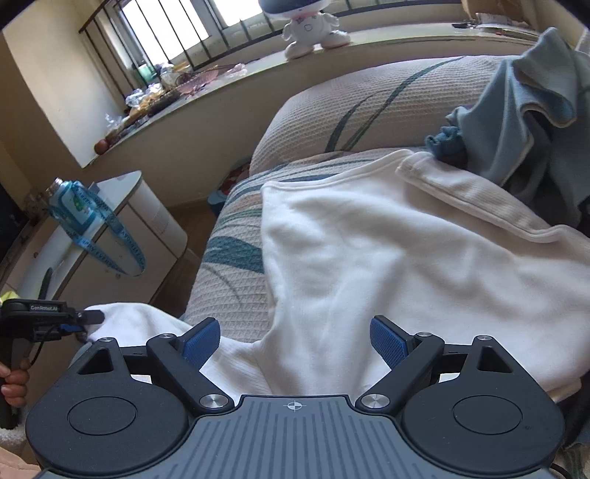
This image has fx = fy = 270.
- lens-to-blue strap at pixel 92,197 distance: 53.9 cm
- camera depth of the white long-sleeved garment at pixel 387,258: 24.8 cm
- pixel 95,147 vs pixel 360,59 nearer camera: pixel 360,59
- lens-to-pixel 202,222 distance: 117.6 cm
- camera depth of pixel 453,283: 21.0 cm
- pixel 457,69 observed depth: 36.4 cm
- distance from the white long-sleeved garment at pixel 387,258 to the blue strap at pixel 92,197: 68.0 cm
